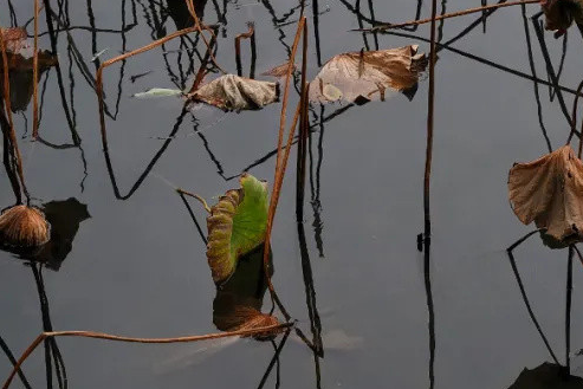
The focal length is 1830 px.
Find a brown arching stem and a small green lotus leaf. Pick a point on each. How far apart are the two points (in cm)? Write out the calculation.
Brown arching stem: pixel (112, 341), depth ≈ 298.6 cm
Small green lotus leaf: pixel (235, 226), depth ≈ 302.0 cm
Offset across the image ≈ 27.4 cm
Depth offset = 302.0 - 298.6 = 3.4 cm
Distance = sqrt(offset across the image^2 + depth offset^2) = sqrt(27.4^2 + 3.4^2) = 27.6 cm
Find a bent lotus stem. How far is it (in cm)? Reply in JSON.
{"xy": [536, 1], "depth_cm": 304.3}
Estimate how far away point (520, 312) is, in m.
3.005
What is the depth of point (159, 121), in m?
3.503
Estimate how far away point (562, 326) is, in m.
2.972
